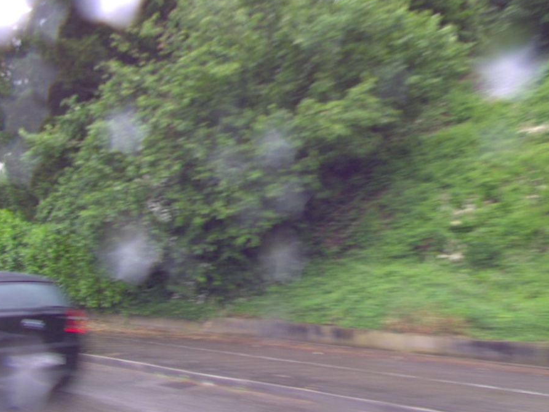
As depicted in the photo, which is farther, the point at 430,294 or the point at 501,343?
the point at 430,294

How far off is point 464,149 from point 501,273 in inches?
198

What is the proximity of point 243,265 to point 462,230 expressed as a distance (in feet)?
15.1

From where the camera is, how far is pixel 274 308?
11861 millimetres

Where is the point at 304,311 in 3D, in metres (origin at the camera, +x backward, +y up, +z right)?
(-11.27, -1.90, 0.56)

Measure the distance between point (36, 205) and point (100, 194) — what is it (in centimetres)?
400

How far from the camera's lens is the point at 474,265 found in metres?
11.5

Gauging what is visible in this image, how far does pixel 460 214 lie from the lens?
1310 cm

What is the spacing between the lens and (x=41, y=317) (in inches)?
220

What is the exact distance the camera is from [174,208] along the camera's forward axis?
1138 cm

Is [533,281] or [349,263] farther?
[349,263]

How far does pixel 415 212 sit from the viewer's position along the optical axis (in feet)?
45.3

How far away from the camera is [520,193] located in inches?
511

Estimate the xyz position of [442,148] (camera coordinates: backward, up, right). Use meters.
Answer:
(-16.03, 1.45, 4.37)

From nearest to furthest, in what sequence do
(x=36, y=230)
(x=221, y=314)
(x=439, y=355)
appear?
(x=439, y=355) → (x=221, y=314) → (x=36, y=230)

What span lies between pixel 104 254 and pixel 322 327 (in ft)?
16.7

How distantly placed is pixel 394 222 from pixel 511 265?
342cm

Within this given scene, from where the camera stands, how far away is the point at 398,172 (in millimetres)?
15836

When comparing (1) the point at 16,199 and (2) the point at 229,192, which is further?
(1) the point at 16,199

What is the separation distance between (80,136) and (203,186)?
16.5 ft

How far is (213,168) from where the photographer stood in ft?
38.1

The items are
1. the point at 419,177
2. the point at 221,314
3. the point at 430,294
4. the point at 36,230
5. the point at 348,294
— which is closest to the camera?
the point at 430,294

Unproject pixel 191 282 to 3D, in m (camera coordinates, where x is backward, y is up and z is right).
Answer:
(-12.67, -1.56, -1.72)
